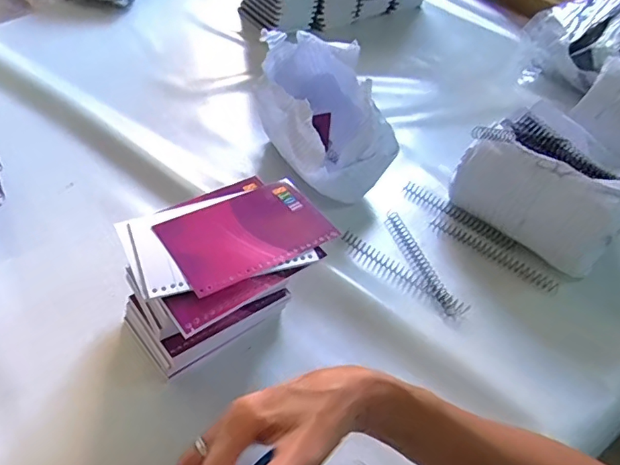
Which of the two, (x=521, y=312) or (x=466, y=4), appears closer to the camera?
(x=521, y=312)

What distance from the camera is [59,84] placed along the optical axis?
744 mm

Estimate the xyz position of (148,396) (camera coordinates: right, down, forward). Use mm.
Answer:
(-141, 141, 431)

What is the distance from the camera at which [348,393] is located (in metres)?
0.322

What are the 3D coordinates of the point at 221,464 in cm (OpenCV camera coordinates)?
(-5.3, 13.5, 29.8)

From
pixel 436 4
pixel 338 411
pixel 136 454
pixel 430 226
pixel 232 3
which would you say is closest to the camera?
pixel 338 411

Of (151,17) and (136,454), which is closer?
(136,454)

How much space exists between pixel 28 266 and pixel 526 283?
0.537m

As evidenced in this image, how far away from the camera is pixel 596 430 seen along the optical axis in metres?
0.485

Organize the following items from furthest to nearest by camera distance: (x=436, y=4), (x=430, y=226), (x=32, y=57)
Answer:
(x=436, y=4) → (x=32, y=57) → (x=430, y=226)

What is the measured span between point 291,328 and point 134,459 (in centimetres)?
17.9

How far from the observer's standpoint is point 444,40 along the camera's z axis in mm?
1099

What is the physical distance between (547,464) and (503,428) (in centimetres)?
3.1

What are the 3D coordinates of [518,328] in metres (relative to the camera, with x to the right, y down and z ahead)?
(0.207, 0.096, 0.546)

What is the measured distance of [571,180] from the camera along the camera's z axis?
557mm

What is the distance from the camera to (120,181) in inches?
23.59

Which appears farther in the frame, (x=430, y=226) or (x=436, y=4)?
(x=436, y=4)

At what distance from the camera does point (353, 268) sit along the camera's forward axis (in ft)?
1.822

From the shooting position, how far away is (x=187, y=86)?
77.7 cm

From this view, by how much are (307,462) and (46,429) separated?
23.6 centimetres

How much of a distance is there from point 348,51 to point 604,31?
0.497 m

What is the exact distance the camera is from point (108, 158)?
622 mm

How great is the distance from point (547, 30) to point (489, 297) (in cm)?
62.5
